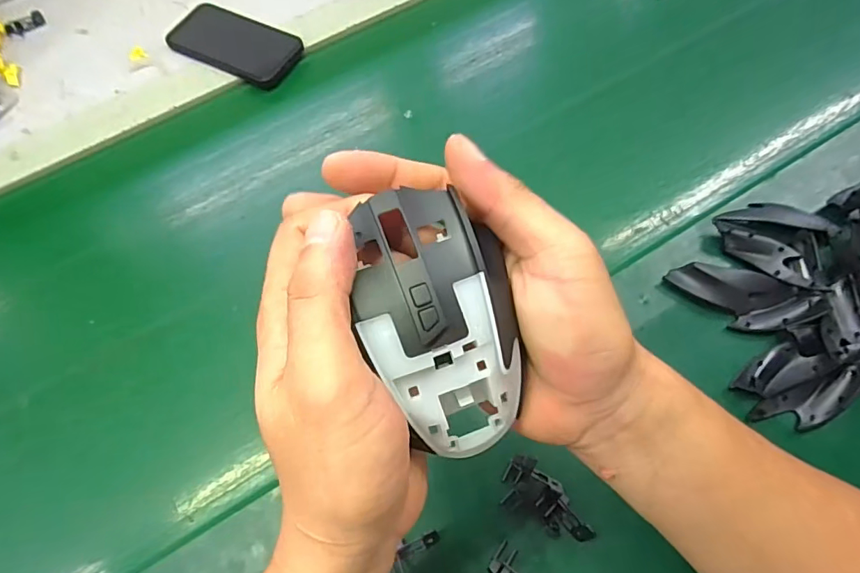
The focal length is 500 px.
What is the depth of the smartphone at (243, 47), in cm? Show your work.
Opposite edges: (180, 20), (293, 69)
Actual span parallel to the image plane ≈ 13.5 cm
Span in pixels = sqrt((293 - 180)^2 + (69 - 20)^2) = 123 px
Distance = focal length * actual span / span in pixels = 500 * 13.5 / 123 = 54.9 cm
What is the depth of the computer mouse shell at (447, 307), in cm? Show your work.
Opposite edges: (408, 188), (461, 458)
Actual span parallel to the image plane ≈ 11.3 cm
Span in pixels = sqrt((461 - 408)^2 + (458 - 188)^2) = 275 px
Distance = focal length * actual span / span in pixels = 500 * 11.3 / 275 = 20.5 cm
